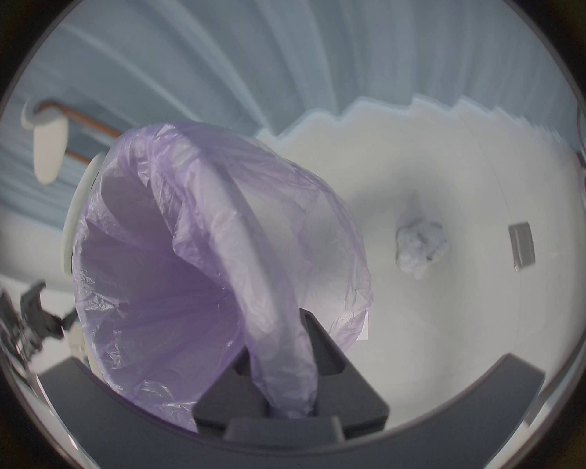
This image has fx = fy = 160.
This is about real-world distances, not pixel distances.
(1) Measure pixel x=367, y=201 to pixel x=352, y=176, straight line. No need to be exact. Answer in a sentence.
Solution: The vector from pixel x=367, y=201 to pixel x=352, y=176 has a length of 8 cm.
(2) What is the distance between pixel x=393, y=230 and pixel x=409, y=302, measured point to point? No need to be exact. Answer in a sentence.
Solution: distance from pixel x=393, y=230 to pixel x=409, y=302 is roughly 16 cm
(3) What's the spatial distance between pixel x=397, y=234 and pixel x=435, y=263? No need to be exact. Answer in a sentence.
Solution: Pixel x=435, y=263 lies at a distance from pixel x=397, y=234 of about 11 cm.
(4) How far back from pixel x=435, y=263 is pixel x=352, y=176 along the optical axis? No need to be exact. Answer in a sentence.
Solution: Seen from the camera, pixel x=352, y=176 lies further off than pixel x=435, y=263 by about 12 cm.
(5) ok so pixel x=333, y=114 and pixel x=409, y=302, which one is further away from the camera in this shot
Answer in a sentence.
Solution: Ranking pixel x=333, y=114 and pixel x=409, y=302 by depth, the farther comes out as pixel x=333, y=114.
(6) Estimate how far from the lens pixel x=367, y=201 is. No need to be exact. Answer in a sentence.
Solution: Pixel x=367, y=201 has a depth from the camera of 36 cm.
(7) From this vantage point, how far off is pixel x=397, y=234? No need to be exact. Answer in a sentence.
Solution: From the viewpoint of this photo, pixel x=397, y=234 is 32 cm away.
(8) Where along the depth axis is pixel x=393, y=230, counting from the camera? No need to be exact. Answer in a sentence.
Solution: The image puts pixel x=393, y=230 at a depth of 32 cm.
